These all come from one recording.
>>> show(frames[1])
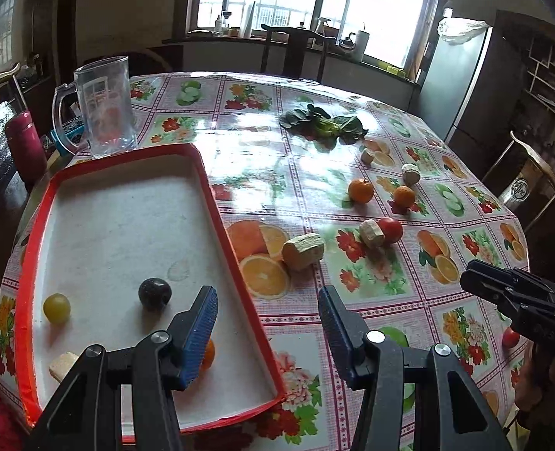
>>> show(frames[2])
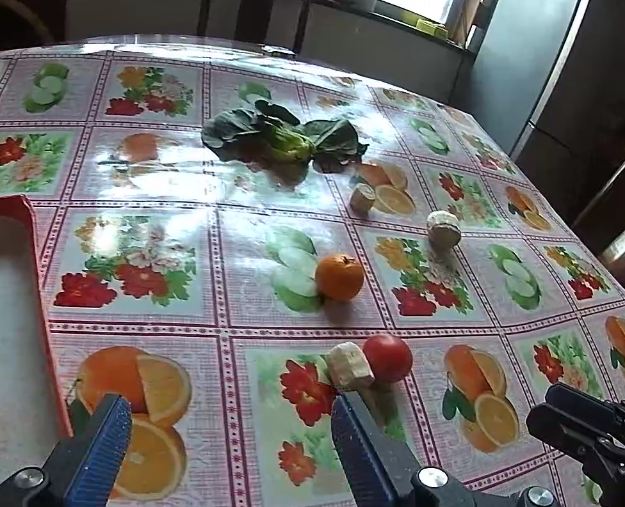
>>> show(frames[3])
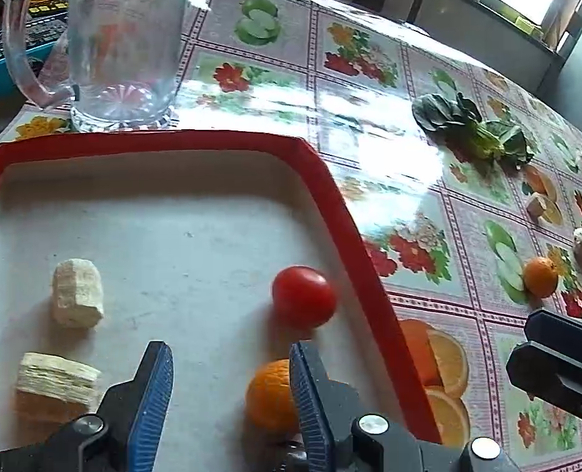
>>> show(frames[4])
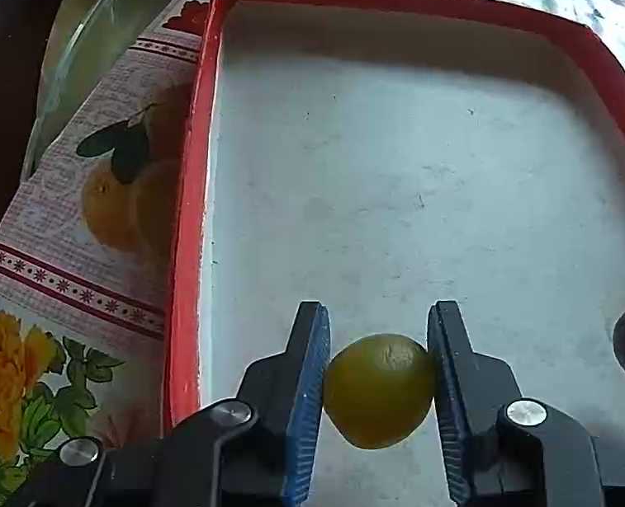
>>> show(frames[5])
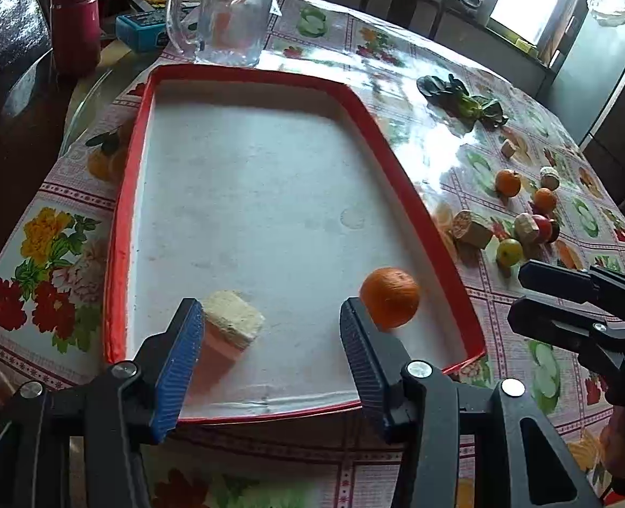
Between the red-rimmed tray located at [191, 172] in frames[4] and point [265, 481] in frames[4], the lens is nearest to point [265, 481] in frames[4].
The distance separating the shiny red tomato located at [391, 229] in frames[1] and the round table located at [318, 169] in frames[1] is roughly 5.7 in.
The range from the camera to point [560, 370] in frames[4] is 6.3 in.
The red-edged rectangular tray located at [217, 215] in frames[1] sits 8.3 in from the camera.
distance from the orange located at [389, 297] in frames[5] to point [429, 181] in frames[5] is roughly 7.2 in
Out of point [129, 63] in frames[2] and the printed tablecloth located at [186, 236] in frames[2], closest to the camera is the printed tablecloth located at [186, 236] in frames[2].
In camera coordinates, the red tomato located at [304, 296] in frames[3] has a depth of 7.1 in.
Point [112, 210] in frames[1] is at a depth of 8.8 in.
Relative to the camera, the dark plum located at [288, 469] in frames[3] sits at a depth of 5.2 in.
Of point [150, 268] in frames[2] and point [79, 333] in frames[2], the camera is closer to point [79, 333] in frames[2].
